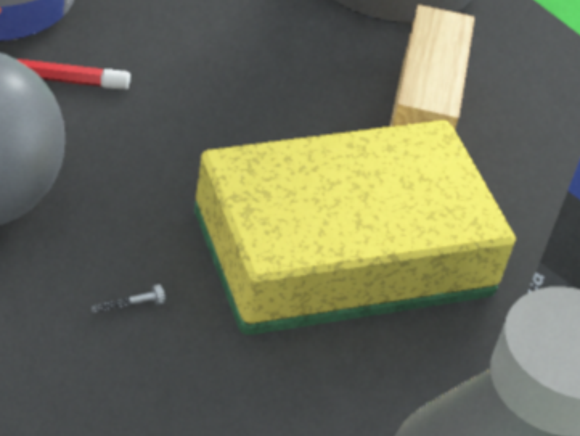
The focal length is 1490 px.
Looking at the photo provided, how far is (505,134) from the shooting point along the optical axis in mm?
643

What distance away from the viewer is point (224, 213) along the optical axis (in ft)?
1.788

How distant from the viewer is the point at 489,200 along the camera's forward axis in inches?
22.30

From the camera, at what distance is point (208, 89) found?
0.637 metres
